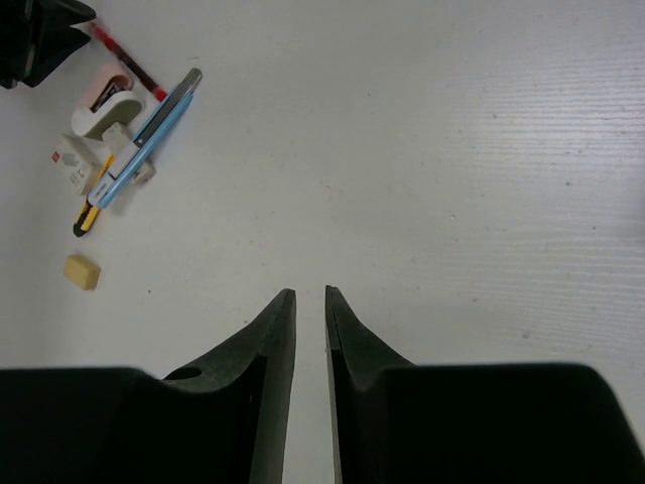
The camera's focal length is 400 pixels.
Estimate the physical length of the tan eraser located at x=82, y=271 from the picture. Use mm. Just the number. 36
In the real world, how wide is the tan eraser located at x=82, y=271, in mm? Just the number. 24
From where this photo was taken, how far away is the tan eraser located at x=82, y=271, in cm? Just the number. 36.6
